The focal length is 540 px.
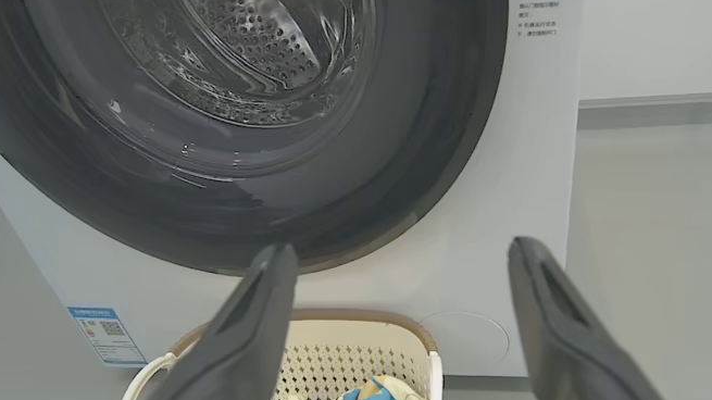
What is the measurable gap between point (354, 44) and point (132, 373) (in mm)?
550

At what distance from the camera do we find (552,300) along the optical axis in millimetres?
90

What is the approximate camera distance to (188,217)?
515 mm

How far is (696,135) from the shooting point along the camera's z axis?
101.0 cm

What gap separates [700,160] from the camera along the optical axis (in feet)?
3.079

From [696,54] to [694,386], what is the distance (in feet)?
2.215

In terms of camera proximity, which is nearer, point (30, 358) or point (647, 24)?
point (30, 358)

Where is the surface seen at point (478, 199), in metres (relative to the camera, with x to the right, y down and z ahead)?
(0.109, -0.001, 0.472)

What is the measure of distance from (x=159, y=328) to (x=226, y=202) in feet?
0.806

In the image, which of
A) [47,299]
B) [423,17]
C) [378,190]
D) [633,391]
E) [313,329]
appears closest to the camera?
[633,391]

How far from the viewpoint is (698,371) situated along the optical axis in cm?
59.6

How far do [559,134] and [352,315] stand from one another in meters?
0.289

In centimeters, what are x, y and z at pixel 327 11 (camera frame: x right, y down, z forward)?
(-2.4, -16.1, 45.8)

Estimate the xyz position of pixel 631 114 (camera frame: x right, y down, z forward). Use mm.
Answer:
(595, -186, 1115)

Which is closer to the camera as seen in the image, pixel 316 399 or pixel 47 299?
pixel 316 399

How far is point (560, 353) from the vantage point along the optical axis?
8.1 centimetres

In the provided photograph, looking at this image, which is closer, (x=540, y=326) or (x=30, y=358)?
(x=540, y=326)

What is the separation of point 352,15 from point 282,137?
0.439 ft

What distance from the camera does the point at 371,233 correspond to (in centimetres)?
46.5

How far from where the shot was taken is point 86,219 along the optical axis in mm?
539

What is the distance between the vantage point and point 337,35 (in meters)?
0.467

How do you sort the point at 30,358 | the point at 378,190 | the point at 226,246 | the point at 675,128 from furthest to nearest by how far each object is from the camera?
the point at 675,128 → the point at 30,358 → the point at 226,246 → the point at 378,190

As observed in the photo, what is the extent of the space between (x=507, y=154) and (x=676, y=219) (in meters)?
0.542
